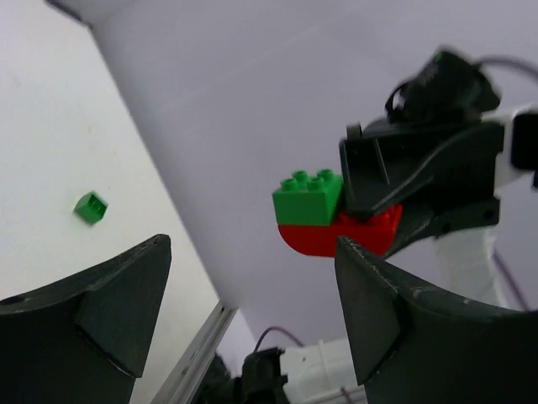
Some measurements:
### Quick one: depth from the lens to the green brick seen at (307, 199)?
Roughly 17.6 cm.

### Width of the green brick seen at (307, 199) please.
Roughly 3.7 cm.

